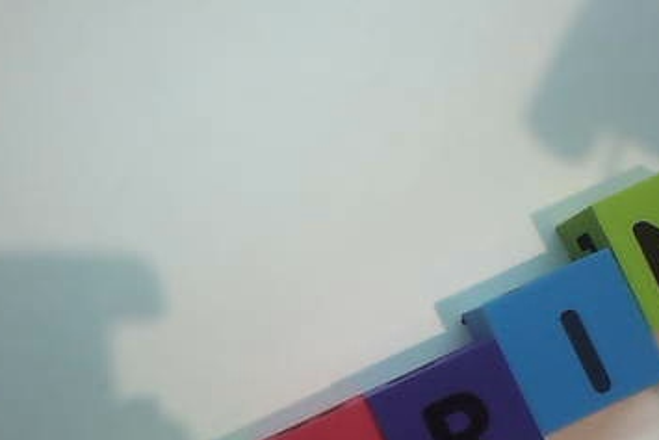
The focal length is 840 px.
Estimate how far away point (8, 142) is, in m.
0.352
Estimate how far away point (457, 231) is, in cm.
34.9
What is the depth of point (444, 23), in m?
0.355
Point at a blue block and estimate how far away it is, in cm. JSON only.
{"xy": [572, 331], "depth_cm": 29.5}
